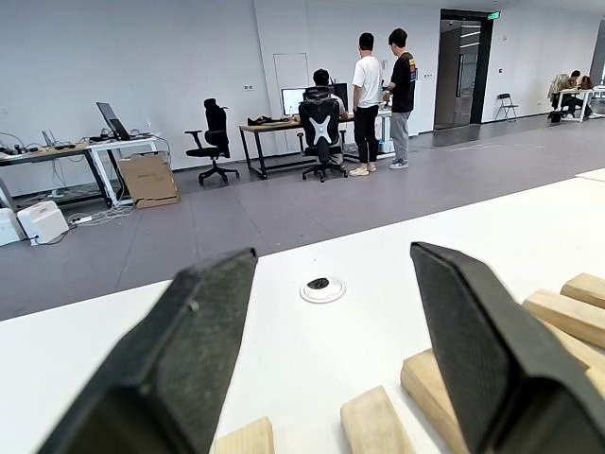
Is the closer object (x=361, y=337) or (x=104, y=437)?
(x=104, y=437)

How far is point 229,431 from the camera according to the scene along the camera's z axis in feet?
0.708

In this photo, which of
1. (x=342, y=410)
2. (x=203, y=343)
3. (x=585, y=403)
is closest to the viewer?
(x=585, y=403)

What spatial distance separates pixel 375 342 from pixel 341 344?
3.5 centimetres

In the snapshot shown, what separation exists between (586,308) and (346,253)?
0.291 metres

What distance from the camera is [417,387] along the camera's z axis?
0.739 feet

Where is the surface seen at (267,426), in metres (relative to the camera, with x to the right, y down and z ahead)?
(-0.033, 0.135, 0.211)

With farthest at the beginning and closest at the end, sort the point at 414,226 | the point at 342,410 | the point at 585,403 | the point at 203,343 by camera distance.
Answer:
the point at 414,226 > the point at 342,410 > the point at 203,343 > the point at 585,403

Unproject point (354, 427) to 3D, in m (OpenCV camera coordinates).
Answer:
(0.030, 0.132, 0.205)

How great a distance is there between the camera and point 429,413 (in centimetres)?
21.1

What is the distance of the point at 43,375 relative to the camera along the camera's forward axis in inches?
11.31

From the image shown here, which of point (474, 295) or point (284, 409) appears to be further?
point (284, 409)

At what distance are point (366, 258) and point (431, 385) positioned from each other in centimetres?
24.9

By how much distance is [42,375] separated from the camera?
0.943 feet

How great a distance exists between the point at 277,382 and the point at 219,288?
214 mm

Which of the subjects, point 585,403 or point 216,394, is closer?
point 585,403

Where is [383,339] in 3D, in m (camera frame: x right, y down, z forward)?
(0.074, 0.101, 0.300)

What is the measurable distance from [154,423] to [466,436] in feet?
0.222

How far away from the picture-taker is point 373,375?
0.256m

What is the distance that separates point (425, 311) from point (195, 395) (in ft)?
0.218

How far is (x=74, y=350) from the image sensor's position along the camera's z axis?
316 mm

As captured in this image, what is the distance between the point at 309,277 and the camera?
0.412 metres

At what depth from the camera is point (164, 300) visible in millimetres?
62
